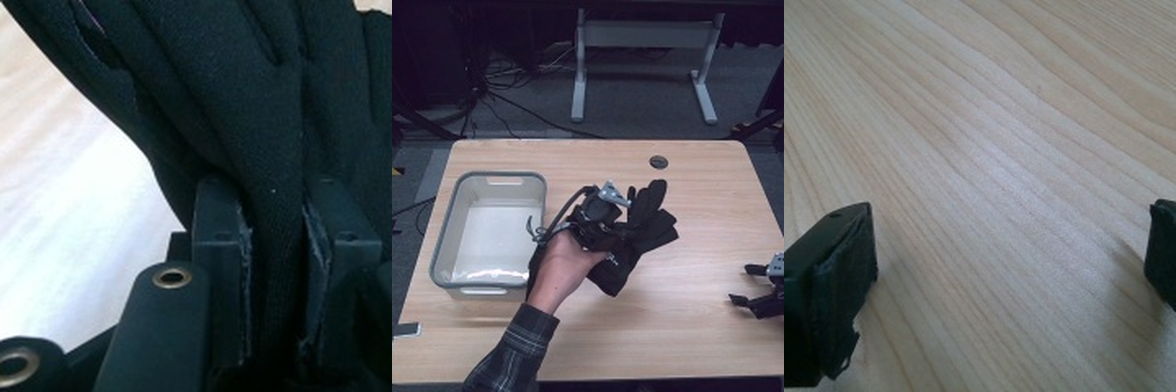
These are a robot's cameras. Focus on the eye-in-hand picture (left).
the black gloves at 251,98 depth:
98mm.
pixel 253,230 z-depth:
98mm.
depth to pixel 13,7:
96mm.
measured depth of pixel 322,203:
95mm.
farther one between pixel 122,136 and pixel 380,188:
Pixel 122,136.
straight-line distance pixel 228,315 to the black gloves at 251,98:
46mm.
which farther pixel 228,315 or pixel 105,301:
Pixel 105,301.
